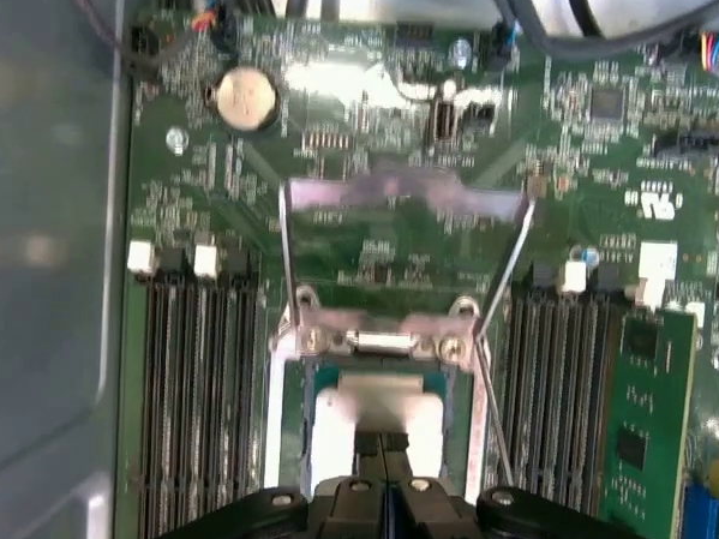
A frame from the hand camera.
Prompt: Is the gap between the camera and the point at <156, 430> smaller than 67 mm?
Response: no

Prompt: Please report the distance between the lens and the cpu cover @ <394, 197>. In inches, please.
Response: 6.4 in

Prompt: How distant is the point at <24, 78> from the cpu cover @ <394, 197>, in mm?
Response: 107 mm

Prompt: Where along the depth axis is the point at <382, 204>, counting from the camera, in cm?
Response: 16.3 cm

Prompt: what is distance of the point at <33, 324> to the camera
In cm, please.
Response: 12.2 cm

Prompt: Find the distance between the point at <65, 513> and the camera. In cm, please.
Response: 14.2 cm

